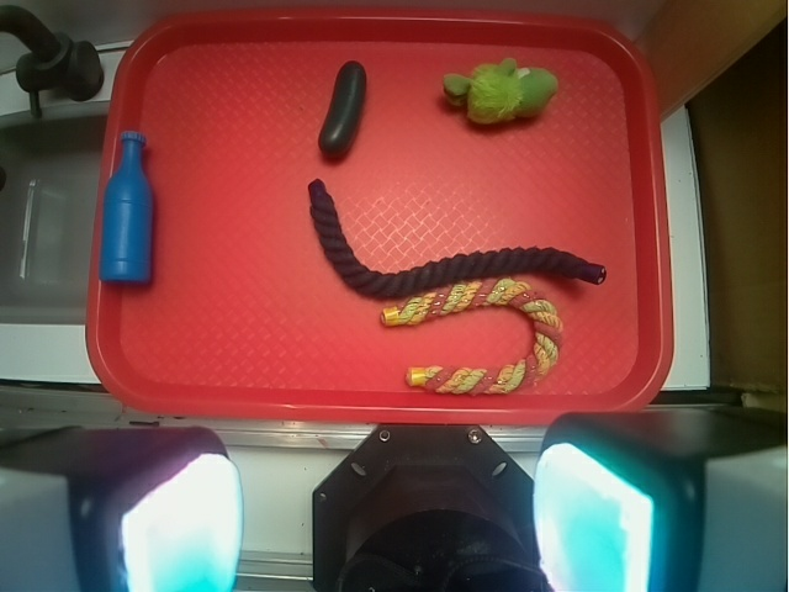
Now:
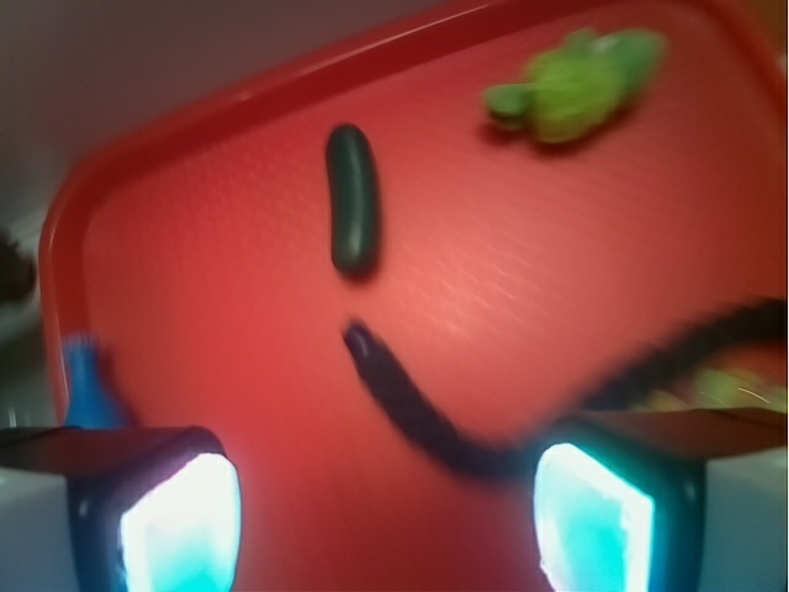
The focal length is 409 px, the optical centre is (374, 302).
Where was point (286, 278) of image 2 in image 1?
[285, 144]
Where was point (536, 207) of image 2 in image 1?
[451, 157]
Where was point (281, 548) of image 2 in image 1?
[226, 305]
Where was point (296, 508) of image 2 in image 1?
[244, 284]
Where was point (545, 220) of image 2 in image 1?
[453, 166]
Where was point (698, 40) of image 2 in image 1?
[598, 93]
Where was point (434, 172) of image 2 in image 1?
[400, 113]
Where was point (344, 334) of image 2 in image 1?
[309, 188]
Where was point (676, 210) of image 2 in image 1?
[531, 188]
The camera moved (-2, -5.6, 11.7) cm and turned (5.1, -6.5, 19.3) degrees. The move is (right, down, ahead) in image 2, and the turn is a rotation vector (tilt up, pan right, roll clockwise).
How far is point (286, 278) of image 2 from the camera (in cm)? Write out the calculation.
Same point in image 1: (285, 144)
Lens distortion: small
With the camera's turn undone = (285, 144) rotated by (-5.1, 6.5, -19.3) degrees = (295, 216)
Parallax in y = 216 - 278 = -62 px
Pixels from centre = 216 - 302 = -86 px
Depth = (focal length * move down - pixels from centre * move ahead) / parallax = (409 * (-5.6) - (-86) * 11.7) / (-62) = (-2290.4 - (-1006.2)) / (-62) = -1284.2 / (-62) = 20.7 cm
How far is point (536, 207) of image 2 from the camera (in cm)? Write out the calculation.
Same point in image 1: (451, 157)
Lens distortion: small
With the camera's turn undone = (451, 157) rotated by (-5.1, 6.5, -19.3) degrees = (450, 169)
Parallax in x = 450 - 536 = -86 px
Pixels from centre = 450 - 374 = 76 px
Depth = (focal length * move right - pixels from centre * move ahead) / parallax = (409 * (-2) - 76 * 11.7) / (-86) = (-818 - 889.2) / (-86) = -1707.2 / (-86) = 19.9 cm
